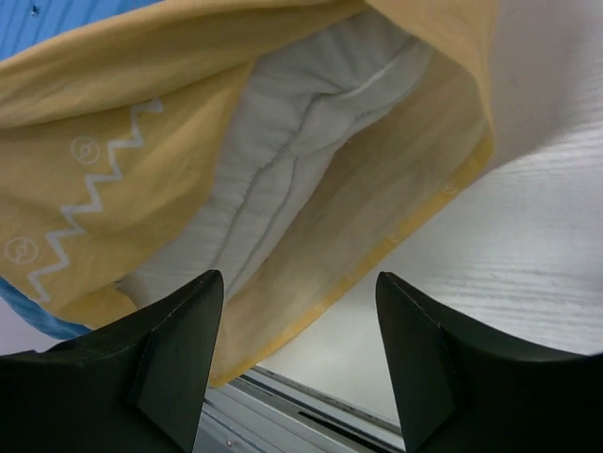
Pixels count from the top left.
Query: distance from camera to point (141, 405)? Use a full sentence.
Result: The camera sees point (141, 405) at a depth of 7.6 cm.
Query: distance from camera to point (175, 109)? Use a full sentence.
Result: The camera sees point (175, 109) at a depth of 12.9 cm.
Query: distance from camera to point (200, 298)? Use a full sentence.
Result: The camera sees point (200, 298) at a depth of 11.8 cm.
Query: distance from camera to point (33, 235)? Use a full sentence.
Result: The camera sees point (33, 235) at a depth of 14.4 cm.
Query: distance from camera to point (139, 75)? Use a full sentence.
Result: The camera sees point (139, 75) at a depth of 11.8 cm.
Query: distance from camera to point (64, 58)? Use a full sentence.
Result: The camera sees point (64, 58) at a depth of 11.1 cm.
